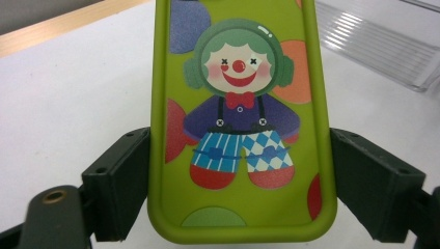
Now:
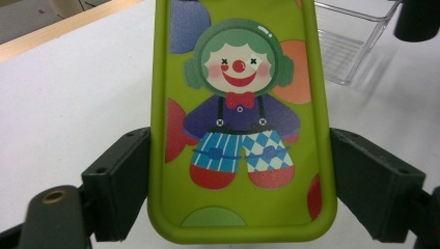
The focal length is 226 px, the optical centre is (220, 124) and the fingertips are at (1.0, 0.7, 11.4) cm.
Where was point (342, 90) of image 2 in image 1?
[417, 98]
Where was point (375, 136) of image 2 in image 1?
out of view
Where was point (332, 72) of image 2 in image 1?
[406, 77]
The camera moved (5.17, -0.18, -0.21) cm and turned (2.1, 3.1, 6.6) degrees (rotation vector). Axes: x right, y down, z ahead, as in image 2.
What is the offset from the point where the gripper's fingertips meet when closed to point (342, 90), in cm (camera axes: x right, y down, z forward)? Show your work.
In image 1: (417, 98)
Lens distortion: small
Without the rotation = (417, 98) rotated by (-2.1, -3.1, -6.6) degrees = (392, 87)
Parallax in x = 392 - 342 = 50 px
Pixels from centre = 392 - 220 = 172 px
Depth = (focal length * move right - pixels from centre * move ahead) / parallax = (226 * 5.17 - 172 * (-0.21)) / 50 = (1168.42 - (-36.12)) / 50 = 1204.54 / 50 = 24.1 cm
Right of the camera: about 13.2 cm
Down from the camera: about -3.7 cm
Offset = (right, down, depth) - fingertips = (13.2, -3.7, 24.1) - (1.0, 0.7, 11.4) = (12.2, -4.4, 12.7) cm
Between the fingers? no
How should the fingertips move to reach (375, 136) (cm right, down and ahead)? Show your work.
In image 1: out of view, so can't triangulate
Depth by eye: about 21.1 cm
Right of the camera = (x - centre x) * depth / focal length = (375 - 220) * 21.1 / 226 = 14.5 cm
Down from the camera = (y - centre y) * depth / focal length = (136 - 124) * 21.1 / 226 = 1.1 cm
Offset = (right, down, depth) - fingertips = (14.5, 1.1, 21.1) - (1.0, 0.7, 11.4) = (13.5, 0.4, 9.7) cm
Between the fingers? no
